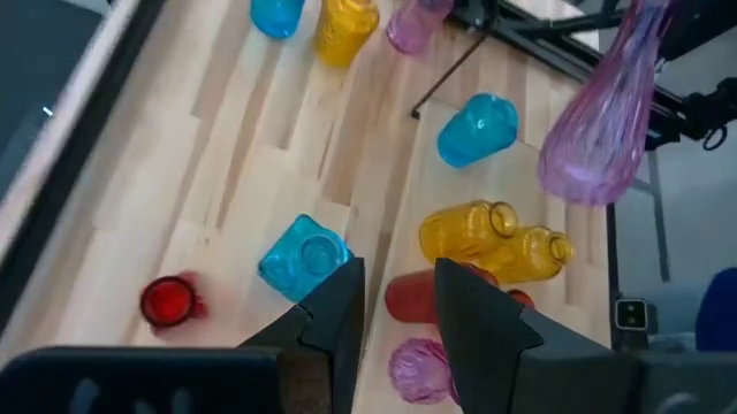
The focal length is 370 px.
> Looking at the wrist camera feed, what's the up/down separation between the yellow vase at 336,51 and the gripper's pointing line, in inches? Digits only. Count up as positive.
3.4
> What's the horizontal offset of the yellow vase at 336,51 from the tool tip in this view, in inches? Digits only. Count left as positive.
2.2
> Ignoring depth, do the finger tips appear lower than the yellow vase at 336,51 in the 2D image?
yes
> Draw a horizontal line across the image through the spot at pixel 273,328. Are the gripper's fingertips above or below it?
above
